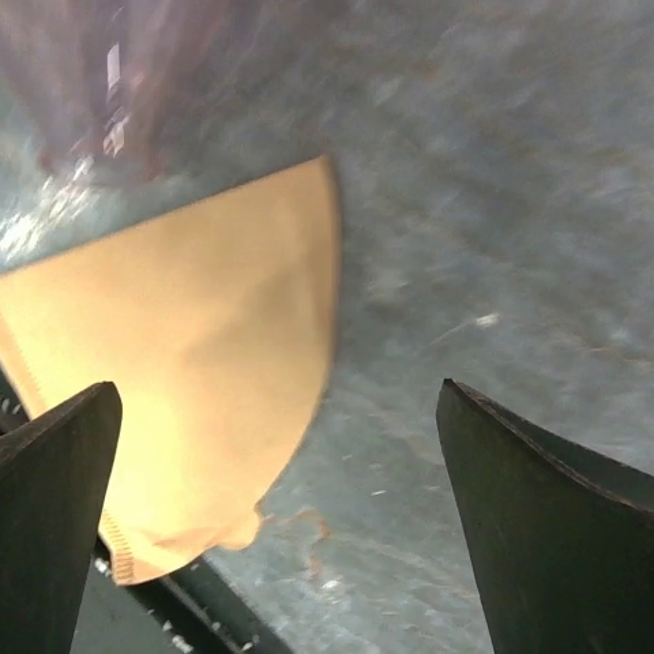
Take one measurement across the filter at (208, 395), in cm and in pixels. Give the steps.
Physical span ≈ 10.8 cm
Opposite edges: (144, 222), (259, 530)
Span in pixels = √((259 - 144)² + (530 - 222)²) = 329 px
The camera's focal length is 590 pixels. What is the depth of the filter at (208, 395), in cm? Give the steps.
Distance from the camera = focal length × physical span / span in pixels = 590 × 10.8 / 329 = 19.4 cm
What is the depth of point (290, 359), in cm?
18.2
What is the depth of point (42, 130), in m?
0.169
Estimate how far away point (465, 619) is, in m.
0.206
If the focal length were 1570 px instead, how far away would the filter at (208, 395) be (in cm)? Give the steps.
Distance from the camera = focal length × physical span / span in pixels = 1570 × 10.8 / 329 = 51.5 cm
